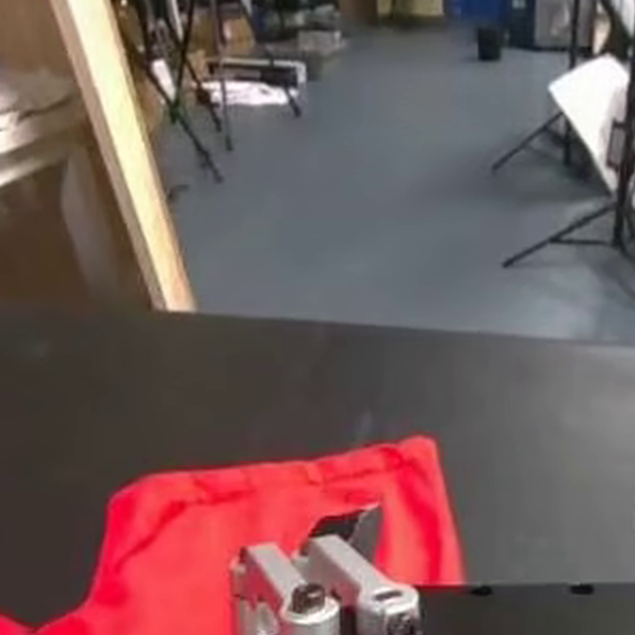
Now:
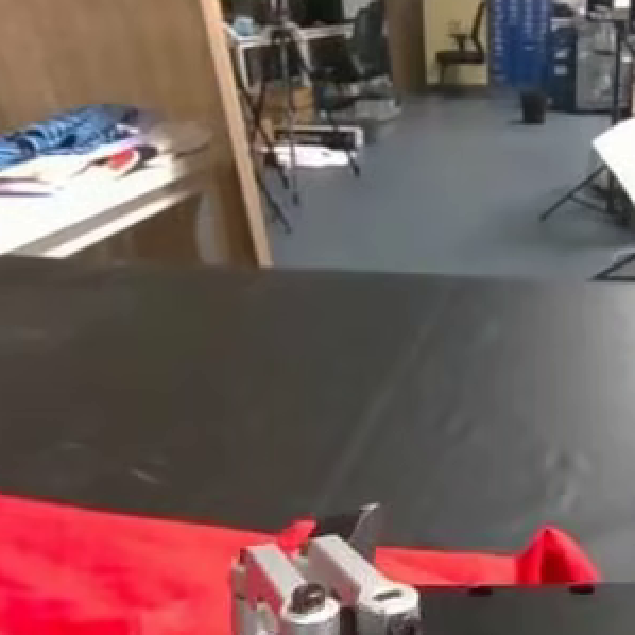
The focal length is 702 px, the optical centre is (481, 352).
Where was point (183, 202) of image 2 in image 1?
[35, 174]
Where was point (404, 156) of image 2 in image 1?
[349, 95]
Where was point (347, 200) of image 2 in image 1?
[284, 145]
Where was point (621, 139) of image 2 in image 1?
[579, 84]
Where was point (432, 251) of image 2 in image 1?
[375, 205]
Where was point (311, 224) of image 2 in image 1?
[243, 172]
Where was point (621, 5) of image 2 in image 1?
out of view
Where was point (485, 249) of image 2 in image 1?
[432, 203]
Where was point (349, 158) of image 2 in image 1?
[288, 96]
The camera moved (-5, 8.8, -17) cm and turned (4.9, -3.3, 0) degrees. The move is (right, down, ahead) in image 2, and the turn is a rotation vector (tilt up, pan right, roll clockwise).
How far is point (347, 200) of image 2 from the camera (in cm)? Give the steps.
Match in image 1: (284, 145)
Lens distortion: small
With the camera's turn undone = (284, 145) rotated by (-4.9, 3.3, 0) degrees = (331, 211)
Shift in x = 331 − 347 = -16 px
Pixels from centre = 331 − 481 = -150 px
Depth = (focal length × move right − pixels from centre × move ahead) / shift = (702 × (-5) − (-150) × (-17)) / (-16) = (-3510 − 2550) / (-16) = -6060 / (-16) = 378.8 cm
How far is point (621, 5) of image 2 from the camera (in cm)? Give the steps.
Match in image 1: out of view, so can't triangulate
Depth by eye ≈ 266.4 cm
